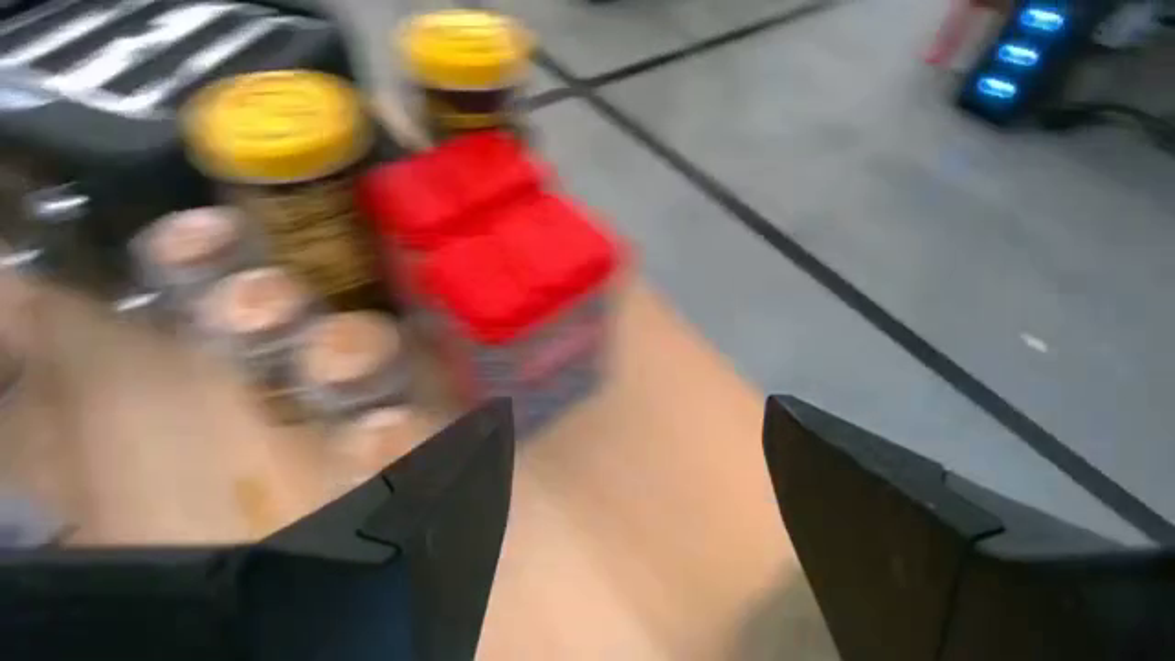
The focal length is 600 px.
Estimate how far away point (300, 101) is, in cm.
21.3
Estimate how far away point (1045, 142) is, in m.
2.116
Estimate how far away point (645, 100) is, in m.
2.115
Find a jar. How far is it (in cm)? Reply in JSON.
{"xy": [279, 131], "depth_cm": 20.1}
